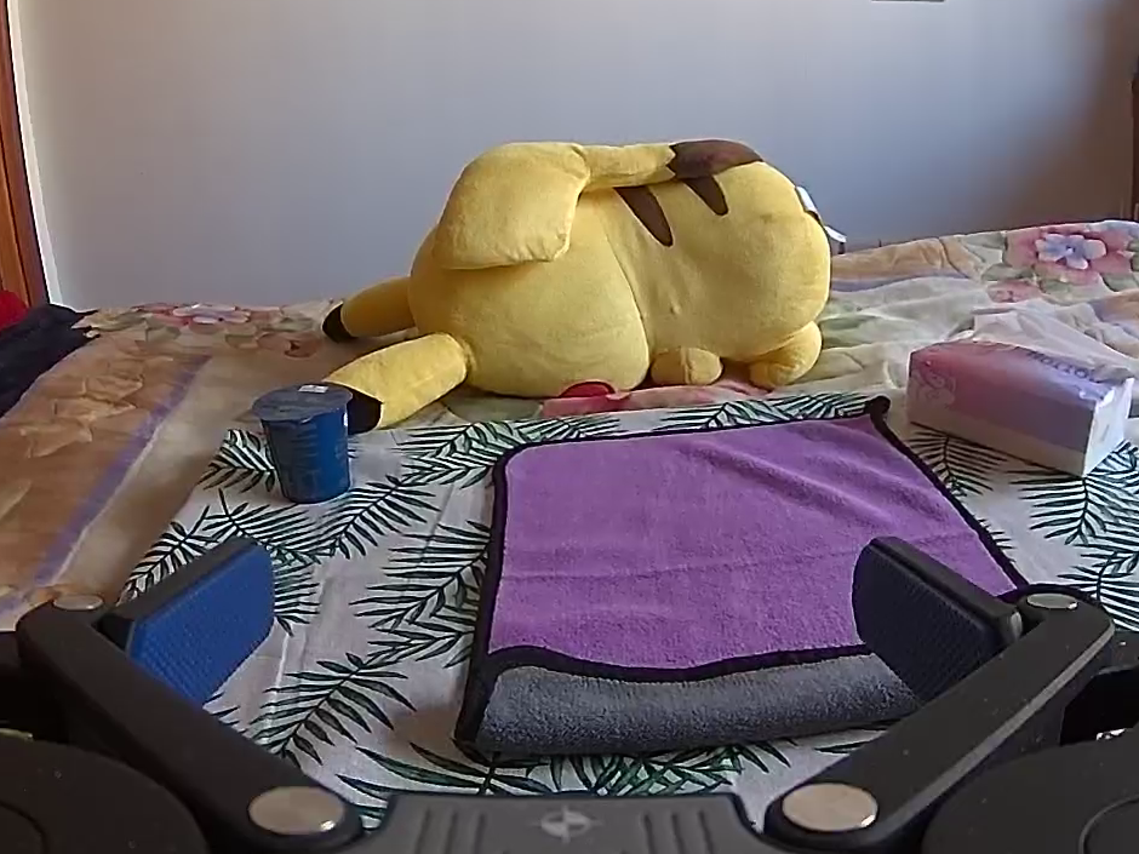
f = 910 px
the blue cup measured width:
5.3 cm
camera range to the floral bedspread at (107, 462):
62.9 cm
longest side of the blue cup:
7.8 cm
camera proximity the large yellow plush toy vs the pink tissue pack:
The pink tissue pack
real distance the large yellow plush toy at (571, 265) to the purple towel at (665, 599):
36.8 cm
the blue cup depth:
55.5 cm
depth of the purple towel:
44.1 cm
